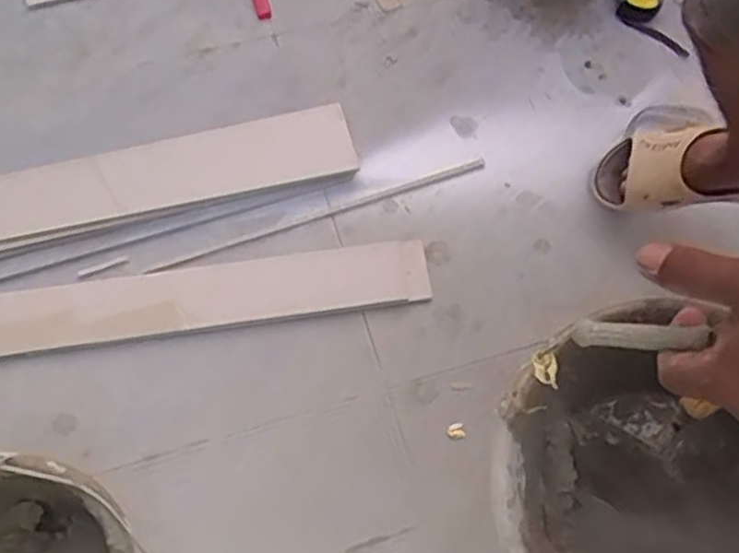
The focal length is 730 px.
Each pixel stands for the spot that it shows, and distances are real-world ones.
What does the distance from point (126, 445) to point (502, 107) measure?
735mm

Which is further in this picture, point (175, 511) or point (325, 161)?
point (325, 161)

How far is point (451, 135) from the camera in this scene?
3.635 ft

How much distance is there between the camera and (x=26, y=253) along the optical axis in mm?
1004

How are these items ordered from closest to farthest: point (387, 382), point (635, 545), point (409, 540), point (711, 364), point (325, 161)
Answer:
point (711, 364) < point (635, 545) < point (409, 540) < point (387, 382) < point (325, 161)

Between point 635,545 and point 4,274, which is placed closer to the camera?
point 635,545

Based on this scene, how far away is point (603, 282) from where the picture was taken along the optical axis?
100.3 cm

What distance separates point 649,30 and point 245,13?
65.9 centimetres

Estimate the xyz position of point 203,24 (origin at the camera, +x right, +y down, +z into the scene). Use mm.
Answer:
(-265, -403, 1196)

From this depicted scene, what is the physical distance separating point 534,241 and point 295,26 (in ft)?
1.703

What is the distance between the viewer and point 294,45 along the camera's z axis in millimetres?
1174

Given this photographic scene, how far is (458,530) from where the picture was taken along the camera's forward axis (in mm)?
882

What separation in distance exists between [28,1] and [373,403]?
840mm

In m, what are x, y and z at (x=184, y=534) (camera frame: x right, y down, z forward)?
(-0.226, 0.317, 0.882)

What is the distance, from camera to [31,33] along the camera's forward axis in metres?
1.190

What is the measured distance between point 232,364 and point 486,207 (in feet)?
1.411

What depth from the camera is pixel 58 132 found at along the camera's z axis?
109.0 centimetres

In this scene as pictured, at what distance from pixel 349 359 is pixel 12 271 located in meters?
0.472

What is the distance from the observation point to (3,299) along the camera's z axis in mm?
976

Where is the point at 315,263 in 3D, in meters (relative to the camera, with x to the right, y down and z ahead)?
(-0.074, -0.018, 1.020)

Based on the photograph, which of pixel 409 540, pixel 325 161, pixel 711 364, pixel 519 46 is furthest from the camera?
pixel 519 46

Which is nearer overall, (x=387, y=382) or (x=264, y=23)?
(x=387, y=382)

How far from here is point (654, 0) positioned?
1201 mm
